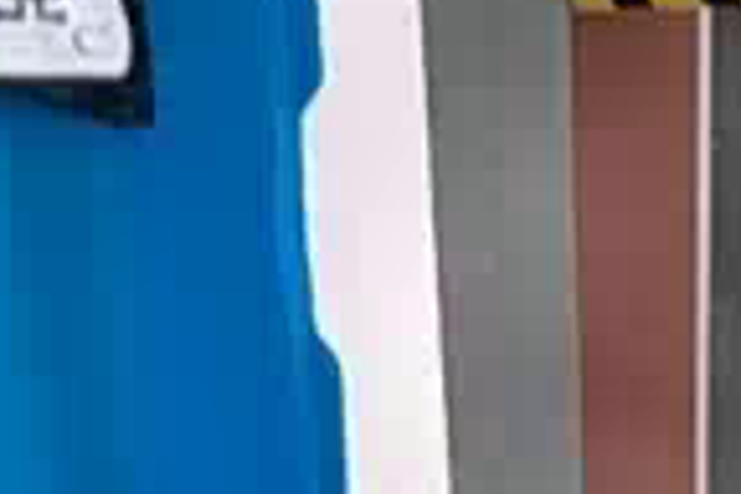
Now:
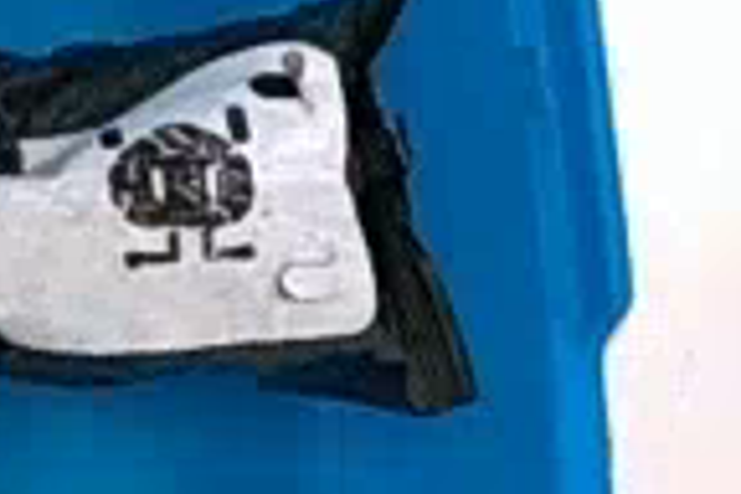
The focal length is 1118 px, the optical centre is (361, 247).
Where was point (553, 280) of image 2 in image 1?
[274, 64]
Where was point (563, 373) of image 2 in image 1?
[278, 122]
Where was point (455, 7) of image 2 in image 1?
out of view
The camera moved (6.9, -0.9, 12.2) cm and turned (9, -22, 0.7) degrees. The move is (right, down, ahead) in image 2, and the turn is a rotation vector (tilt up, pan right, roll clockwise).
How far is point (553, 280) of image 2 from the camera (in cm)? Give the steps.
Same point in image 1: (274, 64)
Lens distortion: small
With the camera's turn undone = (274, 64) rotated by (-9, 22, -0.7) degrees = (712, 238)
Disparity in x = 712 - 553 = 159 px
Pixels from centre = 712 - 361 = 351 px
Depth = (focal length * move right - pixels from centre * move ahead) / disparity = (1118 * 6.9 - 351 * 12.2) / 159 = (7714.2 - 4282.2) / 159 = 3432 / 159 = 21.6 cm
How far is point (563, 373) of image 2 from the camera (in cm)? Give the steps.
Same point in image 1: (278, 122)
Lens distortion: small
With the camera's turn undone = (278, 122) rotated by (-9, 22, -0.7) degrees = (719, 297)
Disparity in x = 719 - 563 = 156 px
Pixels from centre = 719 - 361 = 358 px
Depth = (focal length * move right - pixels from centre * move ahead) / disparity = (1118 * 6.9 - 358 * 12.2) / 156 = (7714.2 - 4367.6) / 156 = 3346.6 / 156 = 21.5 cm
